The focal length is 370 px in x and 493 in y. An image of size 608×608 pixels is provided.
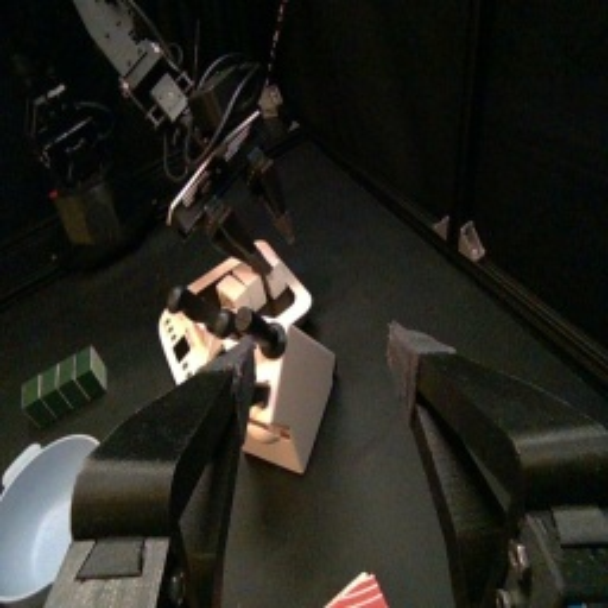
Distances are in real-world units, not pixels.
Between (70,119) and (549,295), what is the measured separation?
77.5 centimetres

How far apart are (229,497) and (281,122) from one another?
0.875 meters

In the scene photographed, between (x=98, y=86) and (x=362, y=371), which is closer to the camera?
(x=362, y=371)

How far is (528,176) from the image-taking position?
0.387 m

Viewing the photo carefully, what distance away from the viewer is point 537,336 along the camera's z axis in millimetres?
420

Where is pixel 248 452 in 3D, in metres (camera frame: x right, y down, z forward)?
(-0.063, 0.123, 0.408)

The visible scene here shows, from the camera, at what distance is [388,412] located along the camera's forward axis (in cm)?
40.6

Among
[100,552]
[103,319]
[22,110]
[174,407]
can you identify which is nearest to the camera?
[100,552]

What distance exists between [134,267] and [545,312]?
0.636 metres

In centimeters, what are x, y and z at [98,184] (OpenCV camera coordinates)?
(-37.3, -15.9, 66.5)

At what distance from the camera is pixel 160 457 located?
2.96 inches

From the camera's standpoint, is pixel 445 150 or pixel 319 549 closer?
pixel 319 549

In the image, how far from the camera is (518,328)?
43.3 centimetres

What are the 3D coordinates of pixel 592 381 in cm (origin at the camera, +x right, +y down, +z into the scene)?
(29.1, 6.0, 37.5)

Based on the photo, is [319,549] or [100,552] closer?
[100,552]

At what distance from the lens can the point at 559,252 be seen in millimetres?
385

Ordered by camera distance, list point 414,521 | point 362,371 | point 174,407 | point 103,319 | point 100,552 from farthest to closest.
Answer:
point 103,319 → point 362,371 → point 414,521 → point 174,407 → point 100,552

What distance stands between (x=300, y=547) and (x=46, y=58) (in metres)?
0.756

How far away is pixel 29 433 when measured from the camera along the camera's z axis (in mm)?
487

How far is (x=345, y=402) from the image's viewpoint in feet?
1.386

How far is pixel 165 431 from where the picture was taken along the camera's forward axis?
8.4 centimetres

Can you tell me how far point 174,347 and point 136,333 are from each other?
0.107 meters

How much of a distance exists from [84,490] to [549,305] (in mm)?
471
